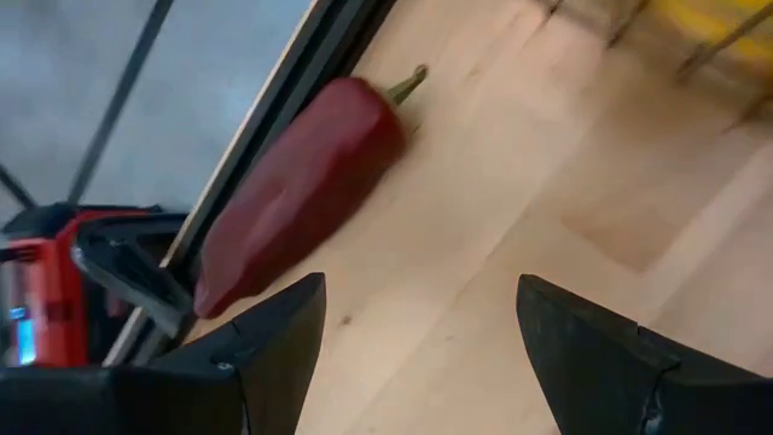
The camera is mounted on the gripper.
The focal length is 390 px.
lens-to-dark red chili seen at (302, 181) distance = 0.150 m
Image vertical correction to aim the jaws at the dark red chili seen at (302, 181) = up
